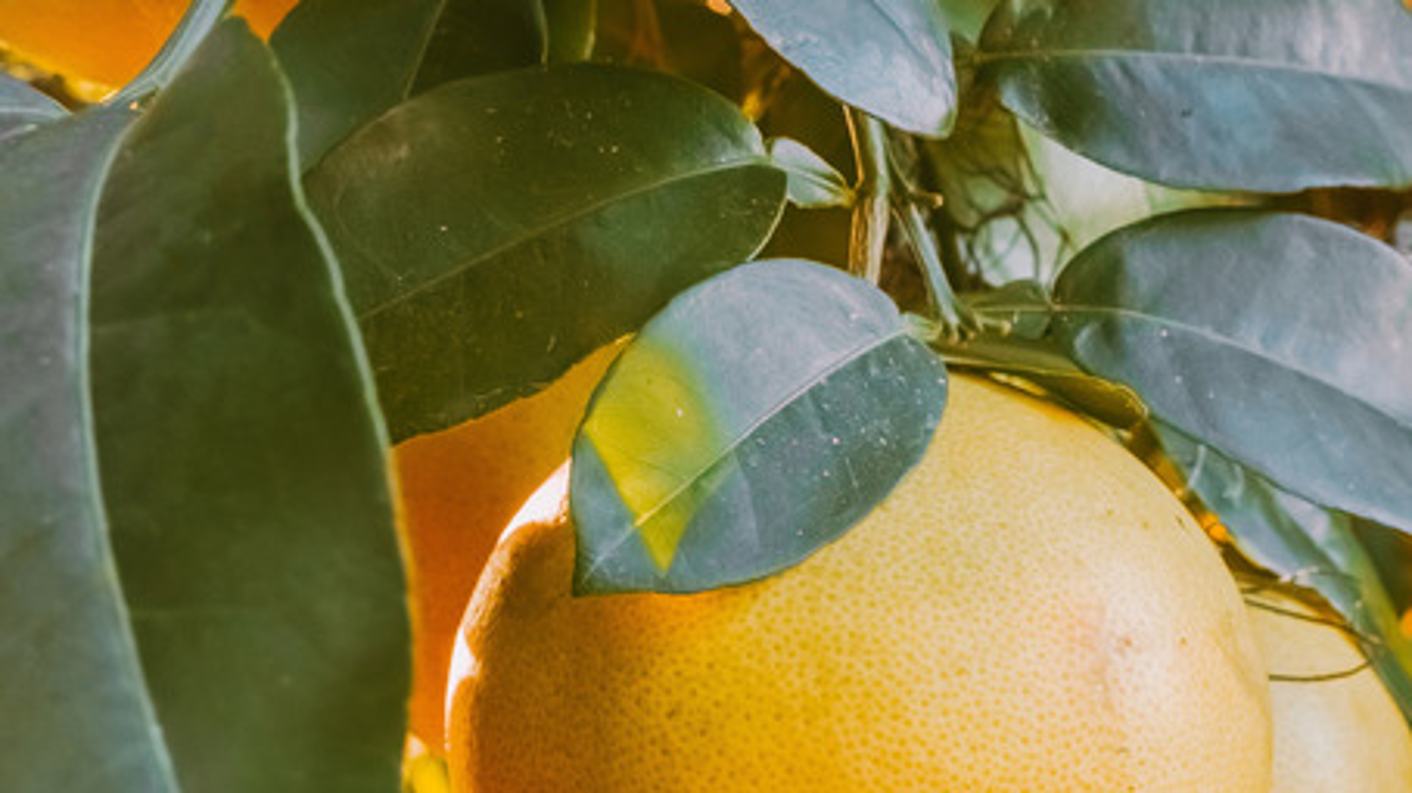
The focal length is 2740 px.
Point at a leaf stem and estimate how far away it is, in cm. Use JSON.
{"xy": [869, 197], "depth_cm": 39.8}
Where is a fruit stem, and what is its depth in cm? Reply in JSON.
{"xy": [925, 247], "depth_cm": 39.5}
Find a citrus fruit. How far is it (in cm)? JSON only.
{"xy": [875, 760], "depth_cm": 34.9}
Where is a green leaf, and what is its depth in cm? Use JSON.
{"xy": [125, 586], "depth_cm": 28.7}
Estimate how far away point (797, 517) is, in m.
0.34
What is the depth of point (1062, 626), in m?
0.36
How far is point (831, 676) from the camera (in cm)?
34.8
